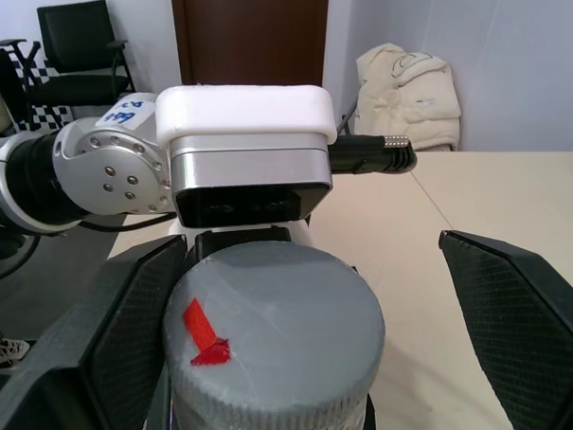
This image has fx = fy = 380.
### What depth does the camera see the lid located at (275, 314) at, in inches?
3.0 in

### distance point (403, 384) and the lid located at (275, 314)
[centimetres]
25.7 cm

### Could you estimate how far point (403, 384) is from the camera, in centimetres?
28.9 cm

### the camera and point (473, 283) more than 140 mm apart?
Nope

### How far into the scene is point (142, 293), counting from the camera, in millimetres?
70 mm

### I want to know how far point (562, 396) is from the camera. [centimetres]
6.0 cm

